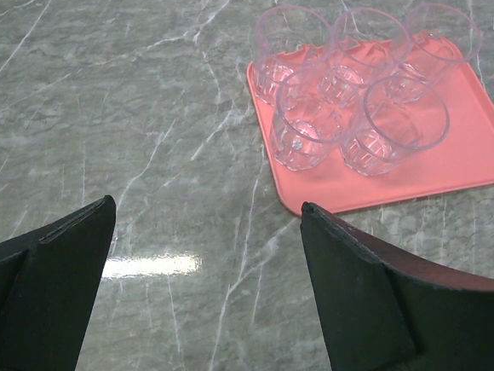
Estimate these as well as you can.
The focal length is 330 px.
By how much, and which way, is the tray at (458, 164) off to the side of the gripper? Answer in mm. 293 mm to the right, roughly.
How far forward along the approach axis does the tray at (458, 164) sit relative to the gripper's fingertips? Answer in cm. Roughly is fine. That'd be 18 cm.
